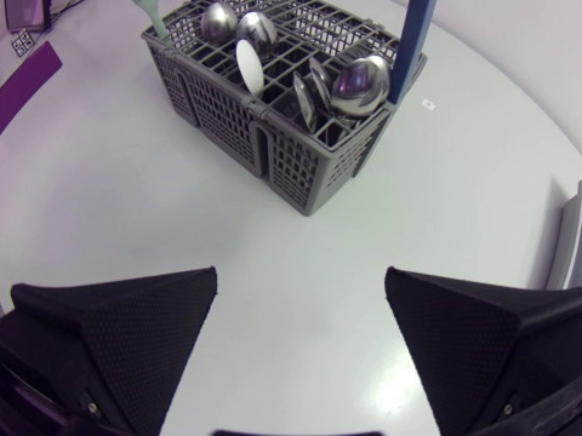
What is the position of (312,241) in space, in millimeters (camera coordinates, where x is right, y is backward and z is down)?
(19, -253, 22)

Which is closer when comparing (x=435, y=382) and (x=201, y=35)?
(x=435, y=382)

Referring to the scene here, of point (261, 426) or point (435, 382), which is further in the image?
point (261, 426)

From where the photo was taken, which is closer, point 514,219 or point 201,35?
point 201,35

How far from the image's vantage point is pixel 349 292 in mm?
240

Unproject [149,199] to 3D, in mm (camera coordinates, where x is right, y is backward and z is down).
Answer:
(-147, -259, -18)

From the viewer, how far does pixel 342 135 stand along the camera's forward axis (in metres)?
0.154

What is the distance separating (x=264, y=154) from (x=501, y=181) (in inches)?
12.18

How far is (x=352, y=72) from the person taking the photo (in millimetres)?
132

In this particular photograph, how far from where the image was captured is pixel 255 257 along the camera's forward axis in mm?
246

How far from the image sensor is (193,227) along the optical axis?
0.252 metres

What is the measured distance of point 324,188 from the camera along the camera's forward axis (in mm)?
208

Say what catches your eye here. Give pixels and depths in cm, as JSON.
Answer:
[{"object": "white spoon", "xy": [249, 61], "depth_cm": 13.8}]

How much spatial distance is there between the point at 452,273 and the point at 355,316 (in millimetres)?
115

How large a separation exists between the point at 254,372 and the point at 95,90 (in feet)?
1.421

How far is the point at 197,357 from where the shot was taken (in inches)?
8.41

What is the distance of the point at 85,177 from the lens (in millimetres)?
263

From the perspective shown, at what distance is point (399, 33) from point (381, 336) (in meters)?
0.468
